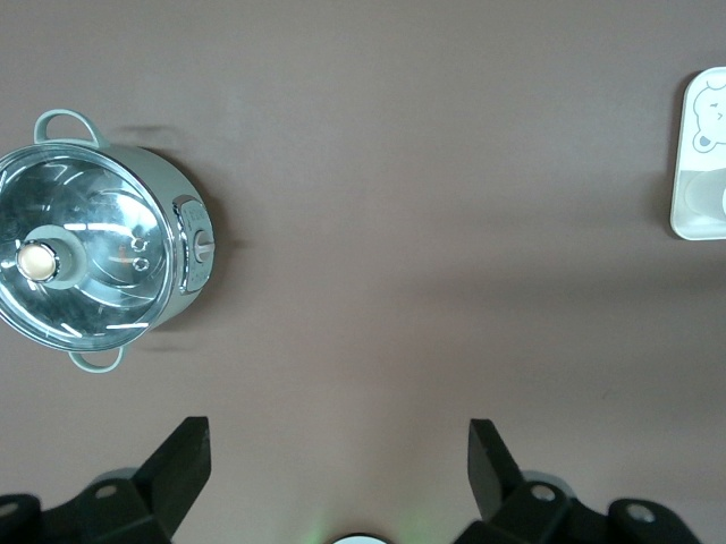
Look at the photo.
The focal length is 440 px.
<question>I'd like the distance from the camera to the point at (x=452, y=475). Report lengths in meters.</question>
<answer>Estimated at 0.705 meters.</answer>
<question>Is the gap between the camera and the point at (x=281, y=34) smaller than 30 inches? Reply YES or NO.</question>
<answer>YES</answer>
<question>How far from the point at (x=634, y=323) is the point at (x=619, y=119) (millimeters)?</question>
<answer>My estimate is 291 millimeters.</answer>
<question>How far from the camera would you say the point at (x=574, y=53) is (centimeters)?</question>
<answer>It's roughly 56.3 centimeters from the lens.</answer>
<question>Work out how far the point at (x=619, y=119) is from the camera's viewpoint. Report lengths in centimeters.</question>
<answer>About 58.0 centimeters.</answer>
